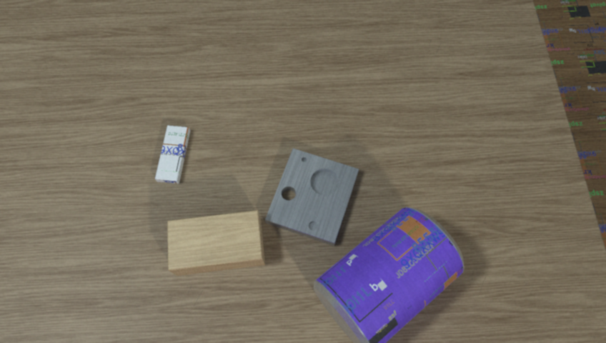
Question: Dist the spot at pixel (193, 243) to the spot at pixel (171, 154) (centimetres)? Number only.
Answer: 10.5

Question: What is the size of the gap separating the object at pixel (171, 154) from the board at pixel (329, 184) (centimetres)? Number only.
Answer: 9.7

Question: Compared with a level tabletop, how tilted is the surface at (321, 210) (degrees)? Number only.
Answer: 0

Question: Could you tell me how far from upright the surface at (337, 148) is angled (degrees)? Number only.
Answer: 90

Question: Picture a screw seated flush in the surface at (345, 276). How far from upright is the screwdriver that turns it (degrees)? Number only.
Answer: 35

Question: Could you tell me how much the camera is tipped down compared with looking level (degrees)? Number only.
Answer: 68

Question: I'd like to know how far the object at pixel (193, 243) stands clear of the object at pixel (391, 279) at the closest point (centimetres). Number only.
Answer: 5.0

